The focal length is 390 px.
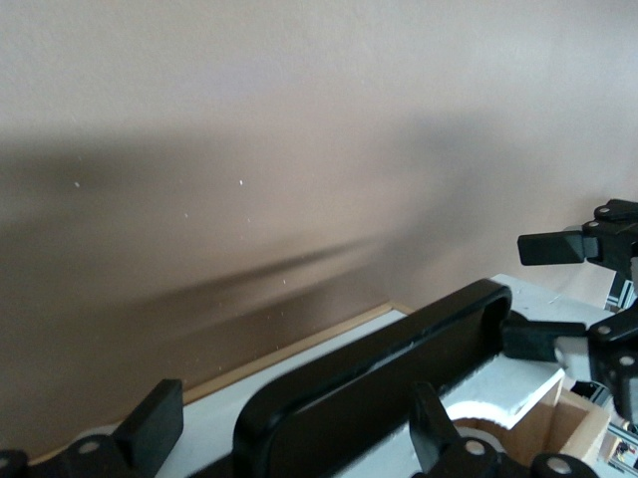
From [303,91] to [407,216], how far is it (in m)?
0.174

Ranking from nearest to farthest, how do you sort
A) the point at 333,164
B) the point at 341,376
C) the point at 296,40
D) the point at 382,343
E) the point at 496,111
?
the point at 341,376 → the point at 382,343 → the point at 296,40 → the point at 333,164 → the point at 496,111

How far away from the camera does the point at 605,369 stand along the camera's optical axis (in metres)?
0.214

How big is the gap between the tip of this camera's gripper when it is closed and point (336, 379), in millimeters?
18

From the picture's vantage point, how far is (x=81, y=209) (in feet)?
0.651

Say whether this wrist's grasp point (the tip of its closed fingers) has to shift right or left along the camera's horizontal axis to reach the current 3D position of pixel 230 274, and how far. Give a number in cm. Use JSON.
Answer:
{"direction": "left", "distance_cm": 5.4}

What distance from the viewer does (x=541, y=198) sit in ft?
1.961

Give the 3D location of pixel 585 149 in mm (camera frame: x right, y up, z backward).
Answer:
(453, 161, -659)

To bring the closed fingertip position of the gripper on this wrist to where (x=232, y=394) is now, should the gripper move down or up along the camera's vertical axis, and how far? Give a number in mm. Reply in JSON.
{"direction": "down", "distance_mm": 25}

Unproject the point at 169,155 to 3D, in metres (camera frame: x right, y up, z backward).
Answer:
(-0.087, 0.050, -0.220)

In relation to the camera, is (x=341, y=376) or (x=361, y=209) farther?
(x=361, y=209)

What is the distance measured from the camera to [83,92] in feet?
0.604

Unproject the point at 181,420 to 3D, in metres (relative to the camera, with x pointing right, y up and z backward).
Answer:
(-0.055, -0.070, -0.151)

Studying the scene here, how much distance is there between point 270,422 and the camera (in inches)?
5.40

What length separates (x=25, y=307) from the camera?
19.5 cm

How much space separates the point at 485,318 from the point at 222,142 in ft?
0.652

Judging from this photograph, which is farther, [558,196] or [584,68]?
[558,196]

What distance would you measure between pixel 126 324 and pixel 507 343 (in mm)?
235

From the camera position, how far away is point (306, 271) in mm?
319

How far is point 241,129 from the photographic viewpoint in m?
0.243

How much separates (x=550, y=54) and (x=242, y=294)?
1.571ft

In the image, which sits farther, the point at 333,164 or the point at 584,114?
the point at 584,114

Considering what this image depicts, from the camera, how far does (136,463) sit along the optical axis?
114 millimetres

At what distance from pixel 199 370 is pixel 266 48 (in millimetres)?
224

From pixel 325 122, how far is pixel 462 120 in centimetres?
18.4

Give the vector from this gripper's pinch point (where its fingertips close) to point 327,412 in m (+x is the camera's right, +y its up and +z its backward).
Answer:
(0.013, -0.012, -0.003)

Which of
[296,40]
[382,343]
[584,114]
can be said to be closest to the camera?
[382,343]
